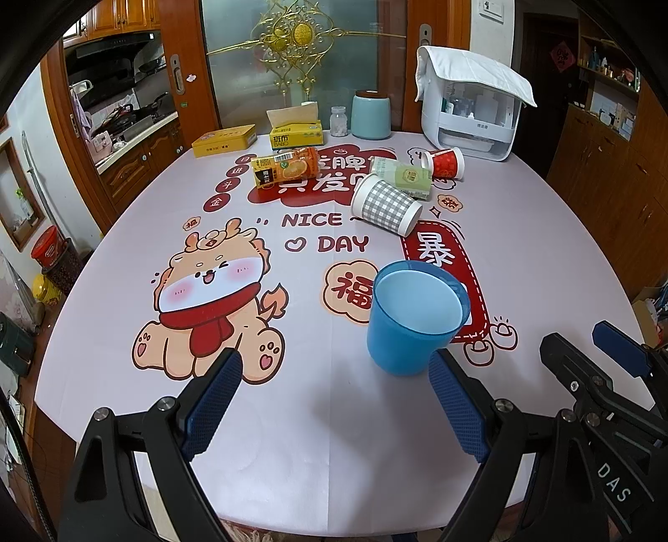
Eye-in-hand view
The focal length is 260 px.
Point to a blue plastic cup. Answer not visible if you can't see it.
(411, 323)
Locate the table and estimate the distance from the camera (centimetres). Answer not visible if you can't see it.
(543, 234), 37.5 centimetres
